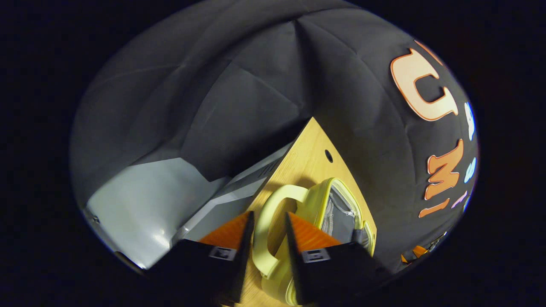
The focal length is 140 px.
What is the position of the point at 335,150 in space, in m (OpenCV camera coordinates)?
(0.293, -0.029, 0.583)

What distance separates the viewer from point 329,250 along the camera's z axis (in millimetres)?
61

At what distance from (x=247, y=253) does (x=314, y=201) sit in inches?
5.36

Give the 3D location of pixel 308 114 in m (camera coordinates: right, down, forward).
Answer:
(0.164, -0.214, 0.579)

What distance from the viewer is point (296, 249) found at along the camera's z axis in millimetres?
72

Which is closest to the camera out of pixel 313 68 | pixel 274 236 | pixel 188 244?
pixel 188 244

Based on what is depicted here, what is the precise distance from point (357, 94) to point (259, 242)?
574mm

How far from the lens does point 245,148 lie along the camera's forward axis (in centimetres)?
70.0

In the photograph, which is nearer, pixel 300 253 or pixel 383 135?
pixel 300 253

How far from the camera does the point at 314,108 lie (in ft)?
1.817

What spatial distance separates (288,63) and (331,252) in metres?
0.587

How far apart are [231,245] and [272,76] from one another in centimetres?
56.8

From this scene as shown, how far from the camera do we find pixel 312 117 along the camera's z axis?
0.577 meters

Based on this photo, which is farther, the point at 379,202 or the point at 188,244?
the point at 379,202

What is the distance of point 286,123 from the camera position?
60.3 centimetres

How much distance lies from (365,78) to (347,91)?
0.336ft

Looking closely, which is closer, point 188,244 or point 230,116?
point 188,244

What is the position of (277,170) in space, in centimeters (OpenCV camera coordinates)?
(1.0, 2.9, 23.7)

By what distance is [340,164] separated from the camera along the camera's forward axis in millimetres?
531

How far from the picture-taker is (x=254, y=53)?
0.358 metres

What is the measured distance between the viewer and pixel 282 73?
44.4 cm

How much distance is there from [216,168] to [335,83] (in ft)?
2.735

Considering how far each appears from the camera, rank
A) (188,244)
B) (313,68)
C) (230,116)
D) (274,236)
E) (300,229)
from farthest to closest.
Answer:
(230,116) > (313,68) > (274,236) > (300,229) > (188,244)
